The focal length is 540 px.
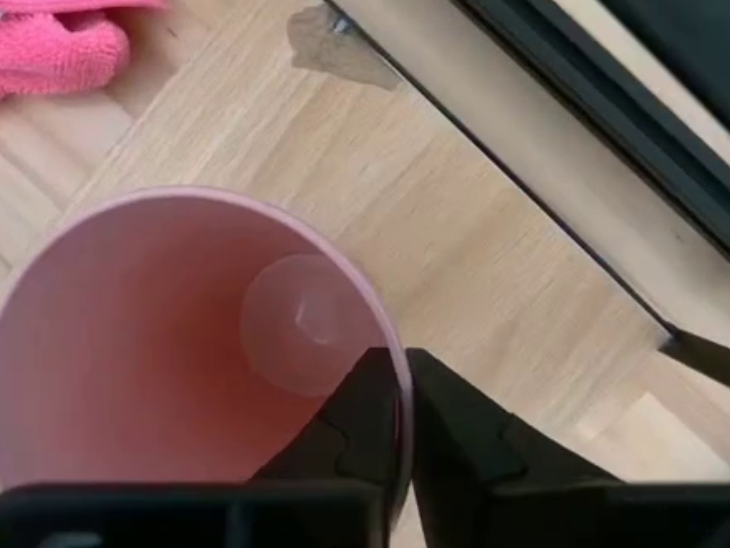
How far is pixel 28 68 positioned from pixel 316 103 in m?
0.121

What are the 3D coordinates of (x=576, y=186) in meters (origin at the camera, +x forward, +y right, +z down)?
(0.231, 0.091, -0.038)

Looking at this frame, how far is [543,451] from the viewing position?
0.066 metres

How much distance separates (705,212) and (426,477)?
0.187 metres

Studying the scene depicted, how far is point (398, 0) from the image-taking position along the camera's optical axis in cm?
23.0

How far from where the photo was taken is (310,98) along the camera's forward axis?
0.195m

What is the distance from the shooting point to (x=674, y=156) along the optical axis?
21.1 cm

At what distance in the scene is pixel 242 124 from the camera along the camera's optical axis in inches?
7.75

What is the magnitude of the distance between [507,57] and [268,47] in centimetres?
10.2

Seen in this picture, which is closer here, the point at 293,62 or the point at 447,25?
the point at 293,62

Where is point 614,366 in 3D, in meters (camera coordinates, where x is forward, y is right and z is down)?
(0.195, 0.090, 0.034)

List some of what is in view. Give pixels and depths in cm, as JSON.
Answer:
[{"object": "pink cup", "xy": [186, 348], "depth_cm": 15.5}]

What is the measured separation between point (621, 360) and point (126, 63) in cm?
24.1

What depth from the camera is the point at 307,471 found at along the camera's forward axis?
0.196 feet

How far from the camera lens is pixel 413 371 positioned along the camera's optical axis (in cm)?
9.4

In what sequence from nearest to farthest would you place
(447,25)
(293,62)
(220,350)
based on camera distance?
(220,350), (293,62), (447,25)

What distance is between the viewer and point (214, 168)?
7.82 inches

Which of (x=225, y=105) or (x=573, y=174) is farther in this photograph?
(x=573, y=174)
